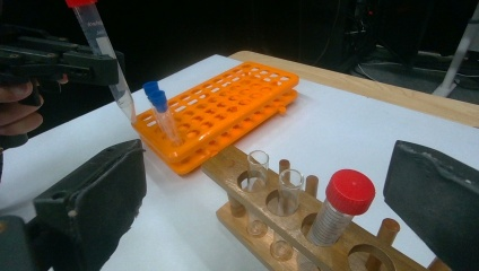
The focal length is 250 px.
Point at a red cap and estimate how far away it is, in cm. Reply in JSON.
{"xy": [349, 189], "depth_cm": 11.5}
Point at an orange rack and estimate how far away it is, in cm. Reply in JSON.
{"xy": [218, 110], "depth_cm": 34.4}
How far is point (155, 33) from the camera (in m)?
1.12
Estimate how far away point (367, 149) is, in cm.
31.3
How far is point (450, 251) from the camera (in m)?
0.07
